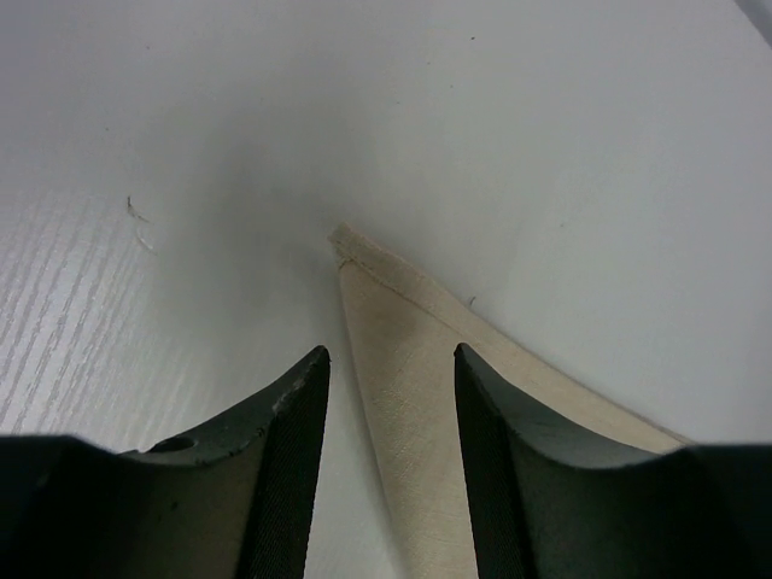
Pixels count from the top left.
**How far does the hand need to go straight ahead to be even with the cloth located at column 405, row 322 (cm)? Number only.**
2.6

**Where is the cloth located at column 405, row 322 left-right relative to the gripper fingers, and how far (cm)? Number only. Use signs: + is right.**
+0.7

